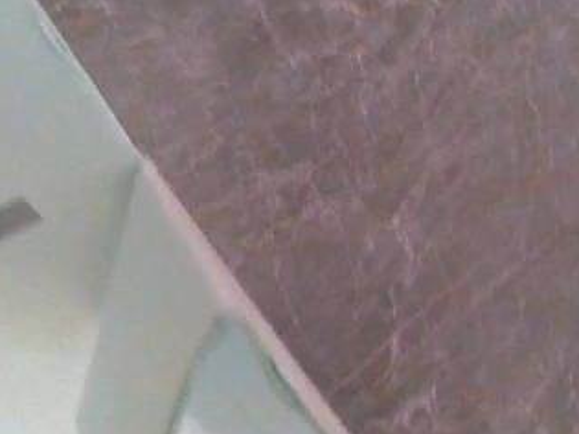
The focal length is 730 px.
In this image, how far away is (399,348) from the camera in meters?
0.268

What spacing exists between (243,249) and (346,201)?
4.3 cm

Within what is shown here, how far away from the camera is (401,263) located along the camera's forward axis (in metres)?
0.265

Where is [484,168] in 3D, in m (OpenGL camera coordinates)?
(0.078, 0.019, -0.287)

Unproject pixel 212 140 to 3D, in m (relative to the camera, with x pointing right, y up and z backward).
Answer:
(-0.023, 0.022, -0.216)

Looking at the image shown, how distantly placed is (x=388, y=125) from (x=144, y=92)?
0.302 feet

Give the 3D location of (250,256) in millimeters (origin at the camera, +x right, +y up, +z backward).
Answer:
(-12, -13, -227)

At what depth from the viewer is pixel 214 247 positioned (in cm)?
21.8

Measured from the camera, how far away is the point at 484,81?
0.283m

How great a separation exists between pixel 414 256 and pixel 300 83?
0.263 feet

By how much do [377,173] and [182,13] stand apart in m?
0.087

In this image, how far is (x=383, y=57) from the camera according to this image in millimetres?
251

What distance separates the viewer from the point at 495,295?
0.298 meters

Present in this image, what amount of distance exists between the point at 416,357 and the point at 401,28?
0.121 metres

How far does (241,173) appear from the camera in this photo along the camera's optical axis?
8.74 inches

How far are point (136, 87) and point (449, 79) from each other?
124mm

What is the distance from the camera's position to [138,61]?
0.657 feet

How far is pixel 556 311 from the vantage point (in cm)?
32.5
